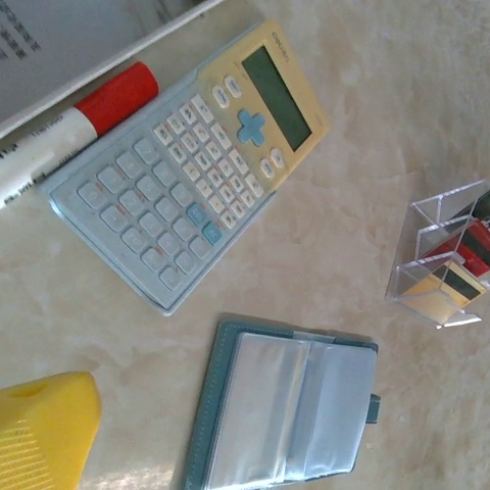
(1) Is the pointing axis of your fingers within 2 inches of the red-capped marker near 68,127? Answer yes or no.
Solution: no
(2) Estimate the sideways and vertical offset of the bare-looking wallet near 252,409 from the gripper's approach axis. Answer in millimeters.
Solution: 28 millimeters left and 125 millimeters down
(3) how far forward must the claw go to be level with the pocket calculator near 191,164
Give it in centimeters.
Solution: 12.7 centimeters
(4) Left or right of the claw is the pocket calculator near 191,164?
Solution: left
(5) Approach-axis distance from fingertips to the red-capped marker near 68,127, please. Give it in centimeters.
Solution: 9.8 centimeters
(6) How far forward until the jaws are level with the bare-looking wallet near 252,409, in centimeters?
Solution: 10.8 centimeters
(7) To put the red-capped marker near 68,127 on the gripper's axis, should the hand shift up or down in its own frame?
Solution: up
